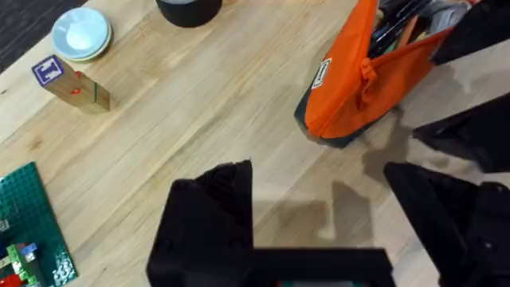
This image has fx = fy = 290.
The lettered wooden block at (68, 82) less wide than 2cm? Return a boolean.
False

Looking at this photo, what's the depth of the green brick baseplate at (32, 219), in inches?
Approximately 14.1in.

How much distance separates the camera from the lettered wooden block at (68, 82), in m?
About 0.320m from the camera.

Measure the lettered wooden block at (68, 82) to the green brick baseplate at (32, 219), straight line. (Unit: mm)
179mm

